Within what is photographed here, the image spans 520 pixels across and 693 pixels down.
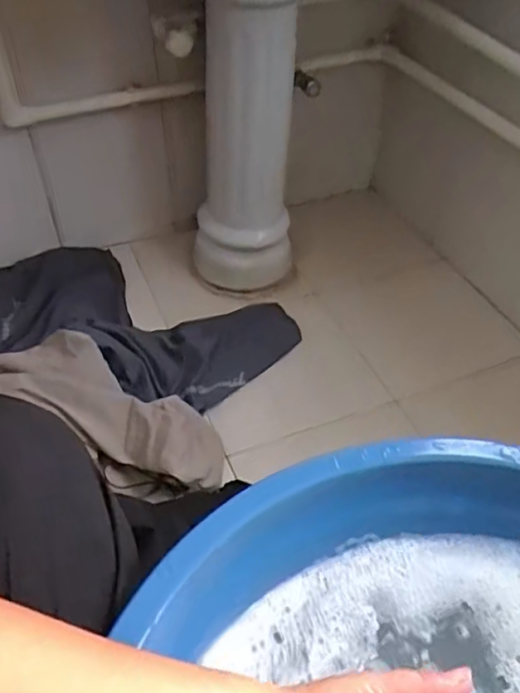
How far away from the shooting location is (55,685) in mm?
287

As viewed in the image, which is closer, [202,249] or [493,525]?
[493,525]

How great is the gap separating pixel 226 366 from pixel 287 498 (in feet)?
2.021

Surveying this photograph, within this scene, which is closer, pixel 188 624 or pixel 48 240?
pixel 188 624

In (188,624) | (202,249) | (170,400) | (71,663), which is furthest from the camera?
(202,249)

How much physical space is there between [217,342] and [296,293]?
0.258 metres

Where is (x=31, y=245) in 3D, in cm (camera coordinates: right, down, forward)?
(-64.2, -28.2, 173.9)

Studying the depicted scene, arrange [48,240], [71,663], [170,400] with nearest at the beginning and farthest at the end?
[71,663] → [170,400] → [48,240]

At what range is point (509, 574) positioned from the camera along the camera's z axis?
482 mm

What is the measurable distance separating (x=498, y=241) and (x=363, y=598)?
102.7cm

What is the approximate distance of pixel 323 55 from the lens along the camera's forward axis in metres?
1.328

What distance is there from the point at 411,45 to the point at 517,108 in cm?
27.0

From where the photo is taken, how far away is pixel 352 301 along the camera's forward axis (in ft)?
4.407

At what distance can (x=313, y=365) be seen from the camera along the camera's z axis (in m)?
1.383

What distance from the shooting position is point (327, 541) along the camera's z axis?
48.2 cm

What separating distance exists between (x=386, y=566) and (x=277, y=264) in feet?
2.797

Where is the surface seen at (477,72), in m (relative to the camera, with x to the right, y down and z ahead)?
(0.475, -0.600, 1.368)

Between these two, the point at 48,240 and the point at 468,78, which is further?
the point at 48,240

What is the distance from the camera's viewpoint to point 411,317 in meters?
1.356

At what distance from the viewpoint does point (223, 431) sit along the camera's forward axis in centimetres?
139.3

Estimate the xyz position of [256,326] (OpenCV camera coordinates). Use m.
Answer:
(-0.007, -0.038, 1.179)

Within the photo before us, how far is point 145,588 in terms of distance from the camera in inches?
15.59

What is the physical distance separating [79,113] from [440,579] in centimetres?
101.0
